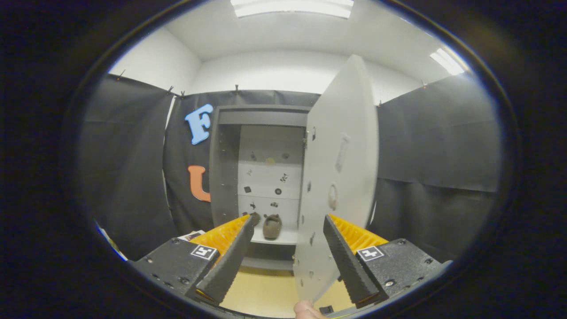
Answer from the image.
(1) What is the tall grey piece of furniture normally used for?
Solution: It is used for storing things behind a door.
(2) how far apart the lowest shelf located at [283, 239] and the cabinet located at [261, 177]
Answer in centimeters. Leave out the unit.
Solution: 40.2
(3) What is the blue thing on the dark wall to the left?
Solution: A letter F
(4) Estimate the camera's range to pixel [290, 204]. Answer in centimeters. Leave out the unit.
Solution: 79.8
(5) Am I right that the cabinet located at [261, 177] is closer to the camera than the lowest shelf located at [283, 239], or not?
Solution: no
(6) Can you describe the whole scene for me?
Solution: A gripper with yellow-orange padded jaws points toward a grey cabinet whose door is open, with a small dark brownish item inside. Black curtains or panels surround the area, with a couple of colourful letter shapes to the left. Lights shine from the white ceiling, and part of a hand shows at the bottom.
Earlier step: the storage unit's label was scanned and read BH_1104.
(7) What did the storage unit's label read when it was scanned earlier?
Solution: BH_1104
